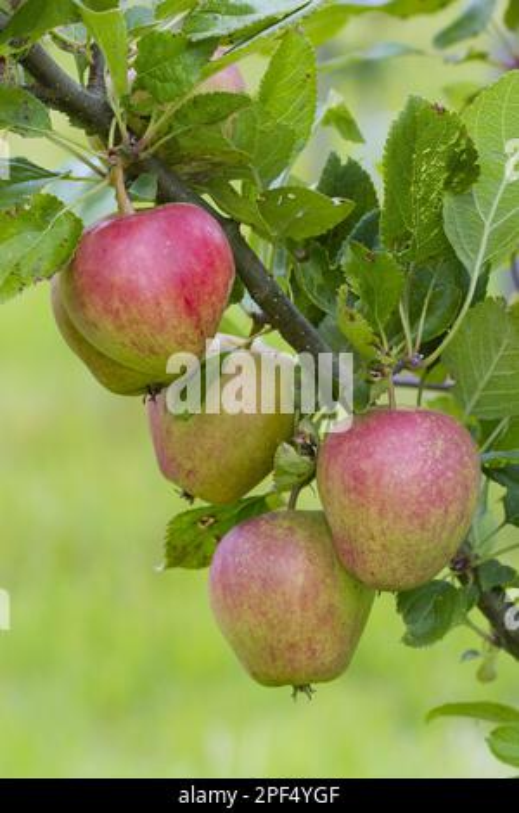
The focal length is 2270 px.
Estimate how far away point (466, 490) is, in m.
0.961
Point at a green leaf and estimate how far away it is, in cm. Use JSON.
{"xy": [422, 179], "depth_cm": 97.0}
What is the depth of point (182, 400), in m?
1.029
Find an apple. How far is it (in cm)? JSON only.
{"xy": [398, 495], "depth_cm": 94.3}
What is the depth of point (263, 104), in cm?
97.8
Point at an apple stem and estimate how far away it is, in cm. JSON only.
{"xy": [121, 189], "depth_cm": 94.6}
